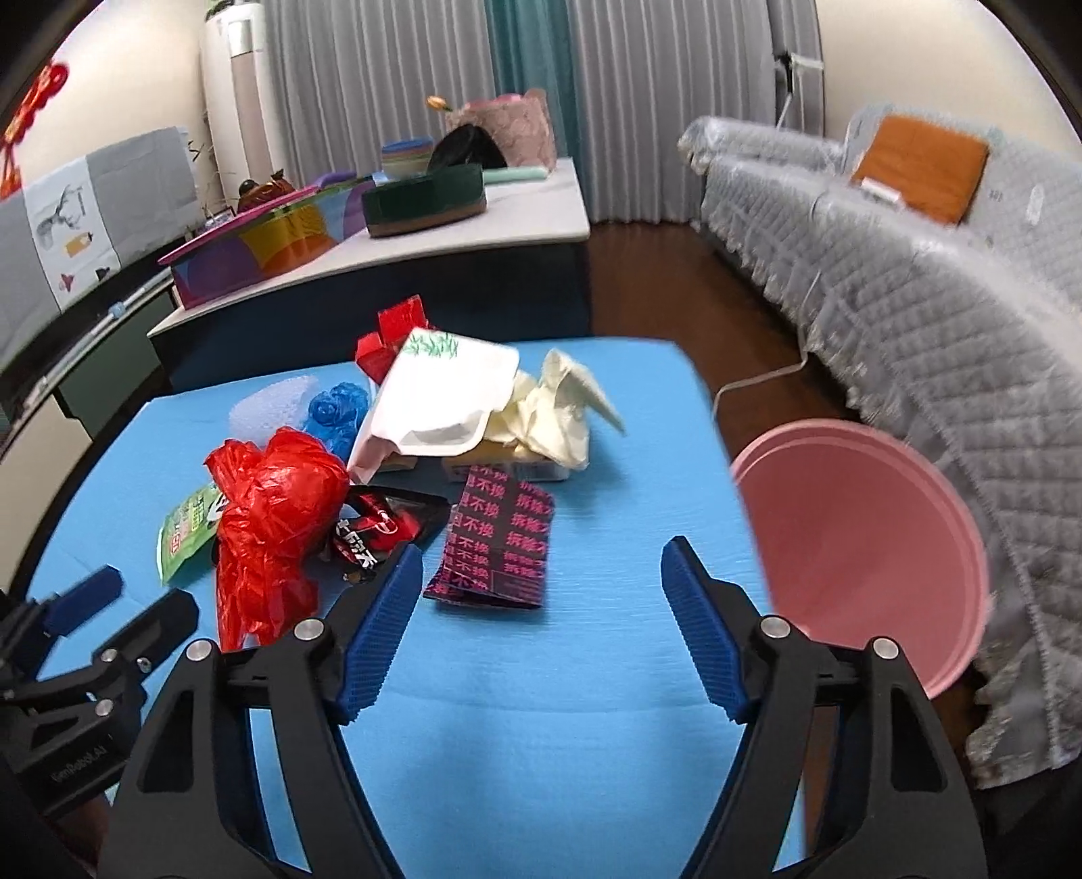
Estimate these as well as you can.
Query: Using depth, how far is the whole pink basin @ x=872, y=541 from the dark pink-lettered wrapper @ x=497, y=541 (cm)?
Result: 37.1 centimetres.
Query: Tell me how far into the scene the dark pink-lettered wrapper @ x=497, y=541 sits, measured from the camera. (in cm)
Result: 20.2 centimetres.
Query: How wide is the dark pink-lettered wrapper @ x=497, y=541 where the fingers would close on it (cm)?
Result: 5.2 centimetres.
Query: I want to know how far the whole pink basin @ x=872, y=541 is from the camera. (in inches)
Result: 12.1 inches.
